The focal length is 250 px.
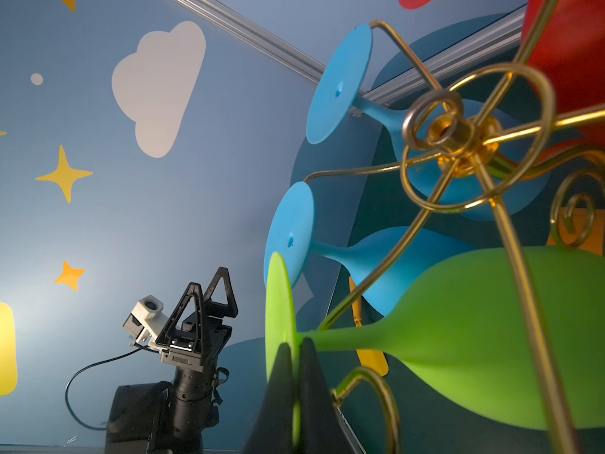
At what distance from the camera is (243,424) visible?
782 mm

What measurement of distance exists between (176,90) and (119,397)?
581 mm

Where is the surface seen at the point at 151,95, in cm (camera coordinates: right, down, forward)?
(-36.0, -29.2, 57.0)

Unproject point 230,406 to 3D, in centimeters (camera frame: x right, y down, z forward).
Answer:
(-21.2, 48.6, 76.0)

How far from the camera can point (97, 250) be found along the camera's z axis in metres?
0.581

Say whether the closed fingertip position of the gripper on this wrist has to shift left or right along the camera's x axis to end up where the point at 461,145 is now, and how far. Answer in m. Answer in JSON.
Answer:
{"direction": "right", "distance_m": 0.067}

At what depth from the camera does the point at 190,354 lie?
33.4cm

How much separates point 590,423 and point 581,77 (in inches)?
6.20

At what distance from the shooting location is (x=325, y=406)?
0.224 feet

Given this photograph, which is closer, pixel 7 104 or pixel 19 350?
pixel 7 104

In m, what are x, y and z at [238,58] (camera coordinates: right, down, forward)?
(-0.167, -0.407, 0.629)

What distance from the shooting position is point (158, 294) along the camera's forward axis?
645 millimetres

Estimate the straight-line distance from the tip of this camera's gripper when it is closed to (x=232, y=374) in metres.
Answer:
0.761

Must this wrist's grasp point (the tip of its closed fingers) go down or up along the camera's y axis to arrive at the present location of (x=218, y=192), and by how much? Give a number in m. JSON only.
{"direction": "up", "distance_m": 0.135}

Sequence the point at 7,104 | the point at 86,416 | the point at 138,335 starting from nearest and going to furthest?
the point at 138,335 → the point at 7,104 → the point at 86,416

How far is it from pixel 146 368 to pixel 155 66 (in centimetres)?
70.4

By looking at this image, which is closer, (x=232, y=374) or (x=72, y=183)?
(x=72, y=183)

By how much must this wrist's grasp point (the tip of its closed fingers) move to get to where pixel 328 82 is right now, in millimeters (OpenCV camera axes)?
(25, -151, 97)

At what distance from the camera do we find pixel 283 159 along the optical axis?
2.350ft

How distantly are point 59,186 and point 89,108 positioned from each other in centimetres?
17.7

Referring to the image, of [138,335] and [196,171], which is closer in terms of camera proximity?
[138,335]

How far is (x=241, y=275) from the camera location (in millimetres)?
718

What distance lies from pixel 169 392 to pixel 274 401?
40.5 centimetres

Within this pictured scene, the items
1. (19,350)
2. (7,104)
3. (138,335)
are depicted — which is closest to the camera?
(138,335)

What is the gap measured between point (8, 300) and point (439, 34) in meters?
1.032

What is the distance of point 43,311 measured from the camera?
0.560 meters

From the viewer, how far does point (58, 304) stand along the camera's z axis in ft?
1.864
